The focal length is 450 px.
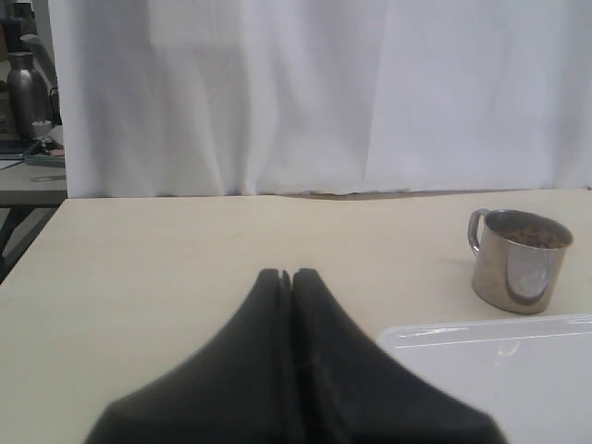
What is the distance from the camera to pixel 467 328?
1.406 ft

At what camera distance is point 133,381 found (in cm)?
37.0

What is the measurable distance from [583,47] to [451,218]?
0.308 meters

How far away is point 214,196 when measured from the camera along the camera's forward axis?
69.6 centimetres

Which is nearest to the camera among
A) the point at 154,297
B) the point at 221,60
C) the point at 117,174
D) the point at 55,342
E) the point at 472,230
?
the point at 55,342

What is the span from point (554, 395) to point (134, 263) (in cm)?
43.0

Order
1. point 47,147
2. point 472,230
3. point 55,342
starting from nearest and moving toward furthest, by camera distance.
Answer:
point 55,342 → point 472,230 → point 47,147

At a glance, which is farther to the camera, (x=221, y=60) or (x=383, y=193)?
(x=383, y=193)

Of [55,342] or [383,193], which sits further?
[383,193]

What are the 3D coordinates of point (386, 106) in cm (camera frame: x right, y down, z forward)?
(13.1, -13.5, 64.9)

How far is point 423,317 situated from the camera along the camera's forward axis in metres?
0.449

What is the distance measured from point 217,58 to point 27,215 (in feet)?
1.408

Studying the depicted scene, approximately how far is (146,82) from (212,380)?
598 mm

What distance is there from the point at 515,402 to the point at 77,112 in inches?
23.32

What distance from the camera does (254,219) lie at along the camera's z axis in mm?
631

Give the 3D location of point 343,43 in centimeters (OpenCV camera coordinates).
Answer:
(6.5, -20.8, 60.4)

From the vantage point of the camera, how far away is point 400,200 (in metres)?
0.703

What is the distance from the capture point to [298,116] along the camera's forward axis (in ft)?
2.108

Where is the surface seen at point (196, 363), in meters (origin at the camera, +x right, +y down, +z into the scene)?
(-0.015, 0.025, 0.072)

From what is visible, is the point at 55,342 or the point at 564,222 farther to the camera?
the point at 564,222

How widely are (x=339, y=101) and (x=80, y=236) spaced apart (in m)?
0.387

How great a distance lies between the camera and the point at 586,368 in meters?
0.392

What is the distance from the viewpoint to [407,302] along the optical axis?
47.1 cm
